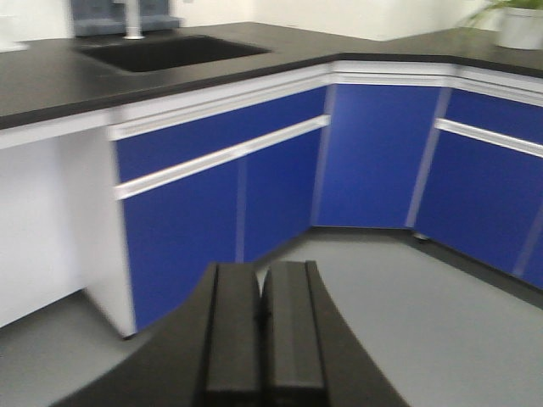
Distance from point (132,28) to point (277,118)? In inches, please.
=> 23.2 in.
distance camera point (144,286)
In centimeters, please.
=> 108.0 cm.
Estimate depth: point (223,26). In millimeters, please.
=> 1714 mm.
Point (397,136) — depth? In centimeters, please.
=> 143.5 cm.
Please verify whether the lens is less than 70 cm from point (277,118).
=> Nope.
